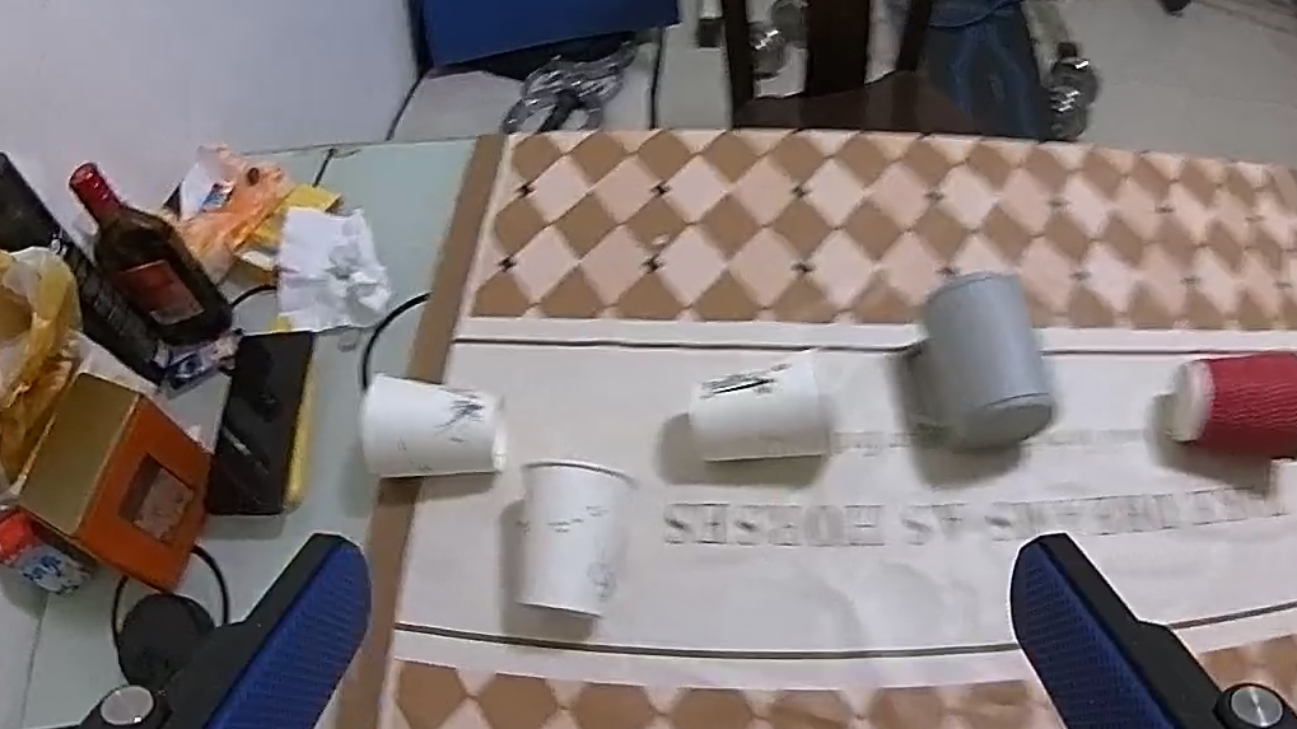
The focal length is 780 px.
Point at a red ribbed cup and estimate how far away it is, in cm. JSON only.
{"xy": [1245, 409], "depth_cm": 45.3}
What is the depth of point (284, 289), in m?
0.617
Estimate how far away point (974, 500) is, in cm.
49.9
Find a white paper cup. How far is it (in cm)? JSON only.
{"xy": [759, 426], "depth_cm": 48.4}
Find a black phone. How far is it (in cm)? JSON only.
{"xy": [261, 423], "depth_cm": 52.9}
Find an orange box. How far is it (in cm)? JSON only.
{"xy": [113, 476], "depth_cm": 40.9}
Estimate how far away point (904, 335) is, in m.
0.576
